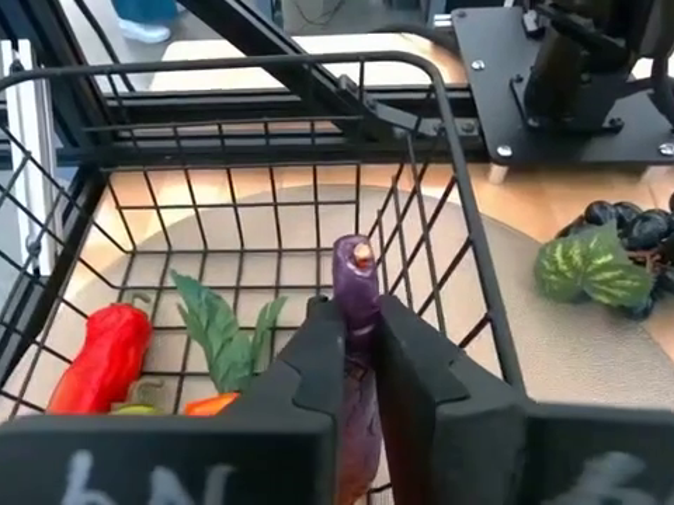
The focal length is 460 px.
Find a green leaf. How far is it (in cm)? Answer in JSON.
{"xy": [617, 282], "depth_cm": 23.3}
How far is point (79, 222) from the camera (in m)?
0.333
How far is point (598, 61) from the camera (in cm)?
27.9
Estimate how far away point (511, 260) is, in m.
0.289
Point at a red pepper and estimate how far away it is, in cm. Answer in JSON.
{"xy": [101, 372], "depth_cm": 22.8}
